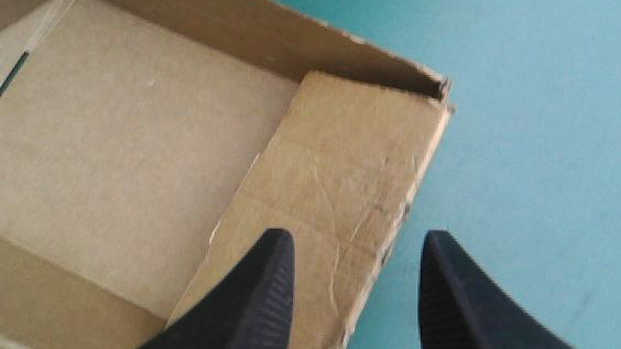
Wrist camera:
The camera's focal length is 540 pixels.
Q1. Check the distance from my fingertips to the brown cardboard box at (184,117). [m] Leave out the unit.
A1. 0.263

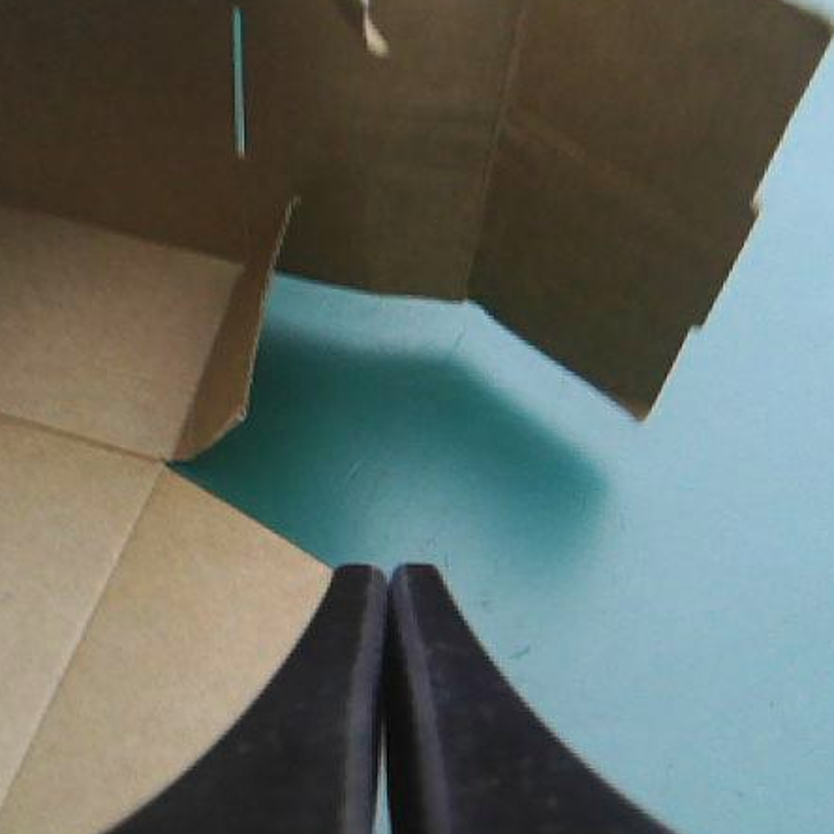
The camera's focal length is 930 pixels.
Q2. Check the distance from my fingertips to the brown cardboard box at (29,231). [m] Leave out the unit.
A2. 0.365

